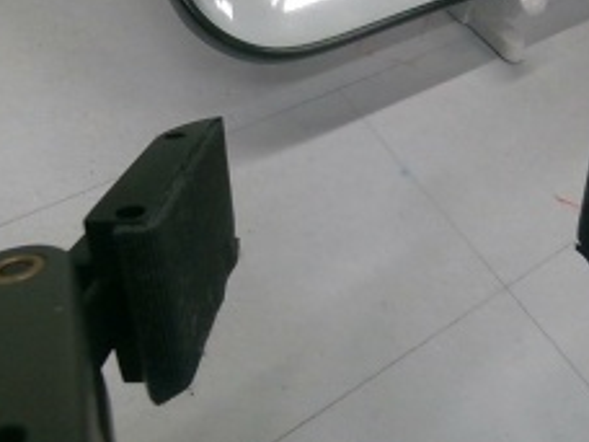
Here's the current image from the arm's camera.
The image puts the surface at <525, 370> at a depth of 0.14 meters.
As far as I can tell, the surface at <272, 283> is 0.16 meters from the camera.
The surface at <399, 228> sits 0.17 meters from the camera.
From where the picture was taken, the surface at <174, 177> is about 0.09 meters away.
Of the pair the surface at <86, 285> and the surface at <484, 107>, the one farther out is the surface at <484, 107>.
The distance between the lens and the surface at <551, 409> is 0.14 meters.
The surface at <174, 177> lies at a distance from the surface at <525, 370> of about 0.11 meters.
